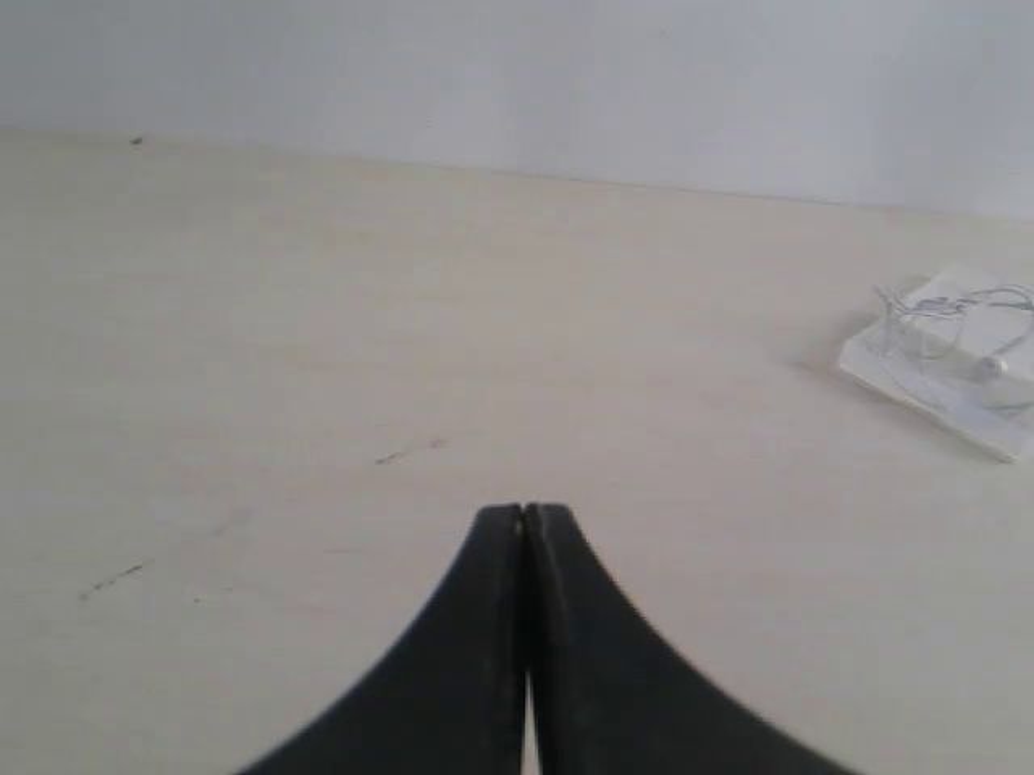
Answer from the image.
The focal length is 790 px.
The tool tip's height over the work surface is 16.9 cm.
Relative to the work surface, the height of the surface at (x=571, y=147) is 2.9 cm.
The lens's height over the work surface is 26.4 cm.
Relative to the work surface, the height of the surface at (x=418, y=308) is 0.0 cm.
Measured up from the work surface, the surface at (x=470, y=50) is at 9.8 cm.
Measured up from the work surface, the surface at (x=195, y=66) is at 6.3 cm.
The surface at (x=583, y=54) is 10.4 cm above the work surface.
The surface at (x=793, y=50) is 12.2 cm above the work surface.
